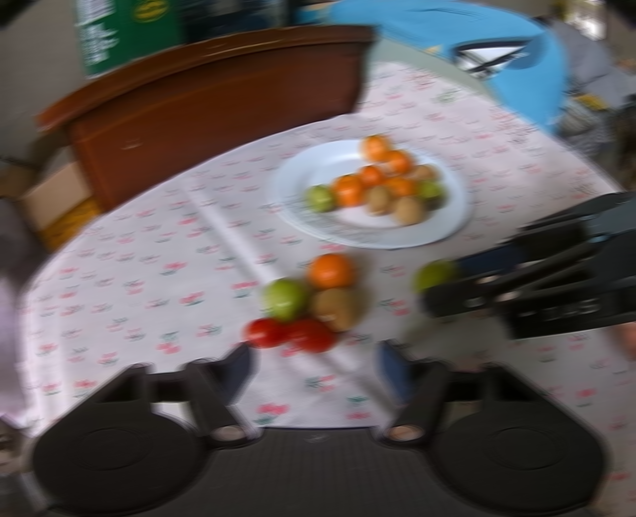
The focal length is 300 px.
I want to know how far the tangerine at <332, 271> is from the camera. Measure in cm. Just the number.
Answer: 20.0
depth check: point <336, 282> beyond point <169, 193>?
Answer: No
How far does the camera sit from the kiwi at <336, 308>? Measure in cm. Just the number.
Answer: 18.4
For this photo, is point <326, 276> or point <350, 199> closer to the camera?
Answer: point <326, 276>
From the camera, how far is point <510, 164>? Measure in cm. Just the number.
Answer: 31.8
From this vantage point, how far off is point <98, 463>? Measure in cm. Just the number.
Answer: 3.8
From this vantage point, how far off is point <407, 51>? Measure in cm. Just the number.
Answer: 34.6
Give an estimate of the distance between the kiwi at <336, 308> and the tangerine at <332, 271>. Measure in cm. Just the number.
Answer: 2.8
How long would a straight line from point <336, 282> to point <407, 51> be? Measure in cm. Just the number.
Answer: 39.9
